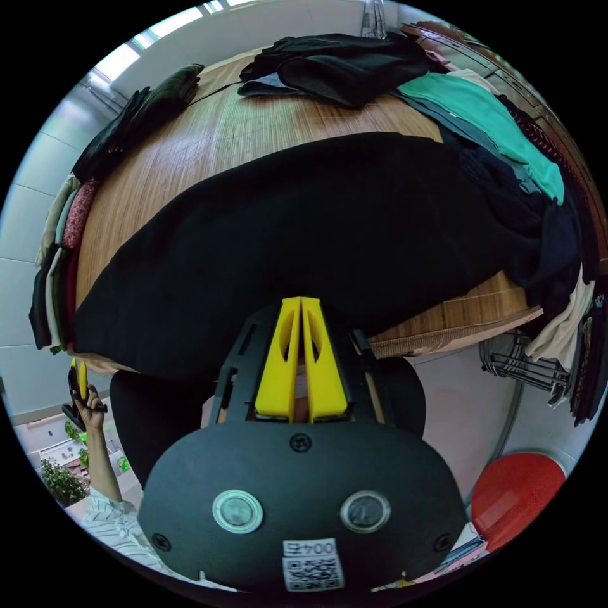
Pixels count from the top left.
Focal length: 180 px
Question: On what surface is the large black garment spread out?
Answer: The large black garment is spread out on a brown surface with a striped, wood-like appearance.

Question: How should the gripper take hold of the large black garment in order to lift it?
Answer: Pinch an edge of the fabric.

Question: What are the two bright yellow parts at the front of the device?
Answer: They are the fingers of the gripper.

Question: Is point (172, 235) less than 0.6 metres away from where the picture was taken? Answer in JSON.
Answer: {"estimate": true}

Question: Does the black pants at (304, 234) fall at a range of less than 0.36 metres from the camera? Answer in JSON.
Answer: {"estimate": true}

